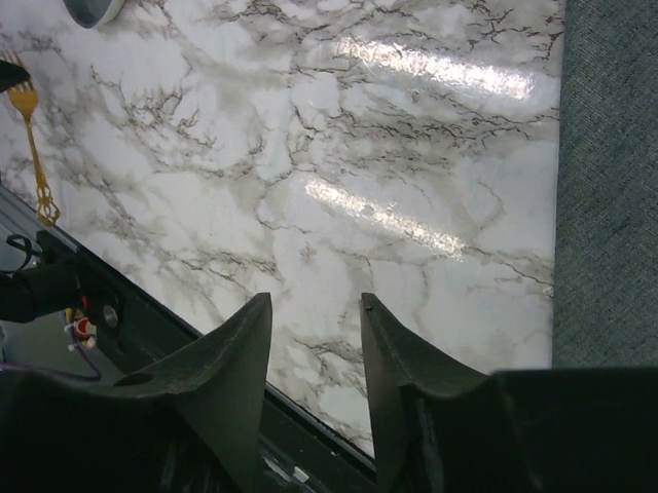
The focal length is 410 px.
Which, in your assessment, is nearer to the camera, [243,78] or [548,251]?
[548,251]

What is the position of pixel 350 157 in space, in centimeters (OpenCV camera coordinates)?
(1.3, -6.4, 28.5)

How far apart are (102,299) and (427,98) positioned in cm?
46.0

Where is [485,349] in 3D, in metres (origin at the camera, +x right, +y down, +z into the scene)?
(0.100, 0.066, 0.262)

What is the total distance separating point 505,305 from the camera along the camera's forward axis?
0.818 ft

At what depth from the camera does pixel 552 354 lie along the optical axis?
0.239 meters

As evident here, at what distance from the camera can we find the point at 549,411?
3.2 cm

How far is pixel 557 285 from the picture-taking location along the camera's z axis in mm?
221

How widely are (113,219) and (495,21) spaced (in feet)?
1.419

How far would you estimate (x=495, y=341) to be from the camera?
10.14 inches

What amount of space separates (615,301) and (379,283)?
14.2 cm

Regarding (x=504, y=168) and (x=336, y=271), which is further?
(x=336, y=271)

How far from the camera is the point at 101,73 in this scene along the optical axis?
419 millimetres

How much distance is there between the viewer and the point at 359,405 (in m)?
0.328

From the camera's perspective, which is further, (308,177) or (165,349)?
(165,349)

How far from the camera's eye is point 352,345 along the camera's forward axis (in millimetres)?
320

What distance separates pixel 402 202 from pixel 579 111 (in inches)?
4.38

